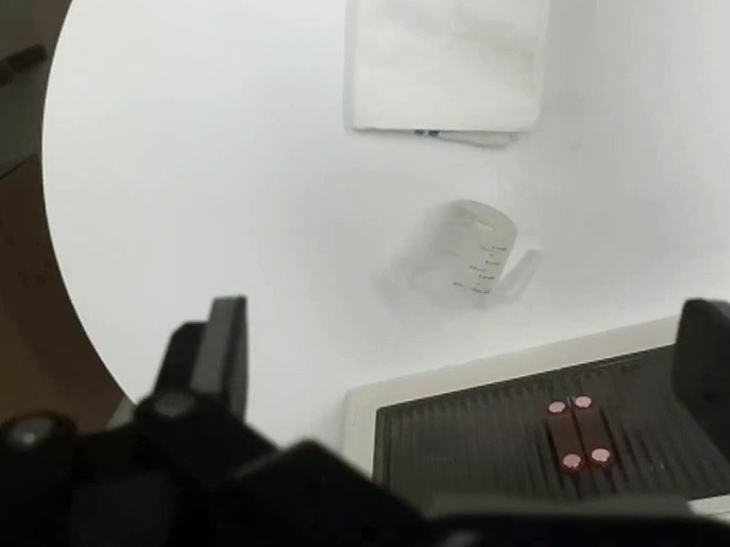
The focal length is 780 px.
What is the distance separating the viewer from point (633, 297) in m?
0.84

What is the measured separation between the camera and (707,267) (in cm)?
81.6

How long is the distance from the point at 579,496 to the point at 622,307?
247 mm

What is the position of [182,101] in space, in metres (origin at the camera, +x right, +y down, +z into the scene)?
(-0.182, -0.172, 0.759)

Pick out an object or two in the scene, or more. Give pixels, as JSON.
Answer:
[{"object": "clear measuring cup", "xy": [481, 249]}]

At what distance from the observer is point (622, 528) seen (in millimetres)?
98

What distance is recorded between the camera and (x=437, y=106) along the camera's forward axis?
2.422ft

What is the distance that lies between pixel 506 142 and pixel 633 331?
252mm

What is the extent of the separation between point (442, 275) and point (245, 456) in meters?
0.71

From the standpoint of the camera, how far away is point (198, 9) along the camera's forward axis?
28.22 inches

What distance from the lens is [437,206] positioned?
0.80 m

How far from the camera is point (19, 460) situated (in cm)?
10.0

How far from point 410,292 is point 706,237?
29.8 cm

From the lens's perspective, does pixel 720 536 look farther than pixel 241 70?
No

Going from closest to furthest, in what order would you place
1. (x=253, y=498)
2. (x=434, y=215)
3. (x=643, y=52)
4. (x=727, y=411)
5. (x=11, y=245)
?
1. (x=253, y=498)
2. (x=727, y=411)
3. (x=643, y=52)
4. (x=434, y=215)
5. (x=11, y=245)

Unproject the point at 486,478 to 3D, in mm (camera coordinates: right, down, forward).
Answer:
(109, 187, 728)

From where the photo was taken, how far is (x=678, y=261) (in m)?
0.81

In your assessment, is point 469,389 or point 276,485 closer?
point 276,485
